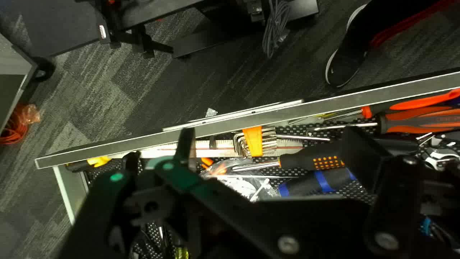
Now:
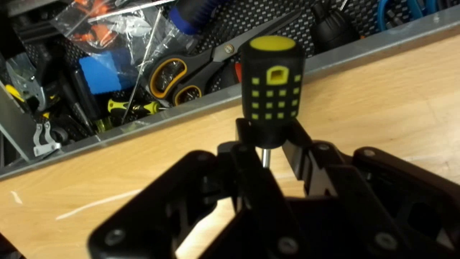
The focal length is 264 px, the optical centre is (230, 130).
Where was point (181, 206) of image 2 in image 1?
on the gripper
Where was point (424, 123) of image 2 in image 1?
out of view
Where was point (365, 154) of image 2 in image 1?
on the gripper
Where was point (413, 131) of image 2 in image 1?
out of view
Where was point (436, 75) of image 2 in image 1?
out of view
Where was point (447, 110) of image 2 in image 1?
out of view
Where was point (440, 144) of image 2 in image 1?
out of view
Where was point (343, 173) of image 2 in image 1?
on the gripper
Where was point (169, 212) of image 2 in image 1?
on the gripper
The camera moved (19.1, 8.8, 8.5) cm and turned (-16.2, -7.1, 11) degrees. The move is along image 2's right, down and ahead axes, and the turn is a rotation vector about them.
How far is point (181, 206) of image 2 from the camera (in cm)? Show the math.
Same point in image 1: it moves with the camera, so can't triangulate
Depth ≈ 9.9 cm
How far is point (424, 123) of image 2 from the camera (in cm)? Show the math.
Same point in image 1: out of view, so can't triangulate
Depth ≈ 18.1 cm
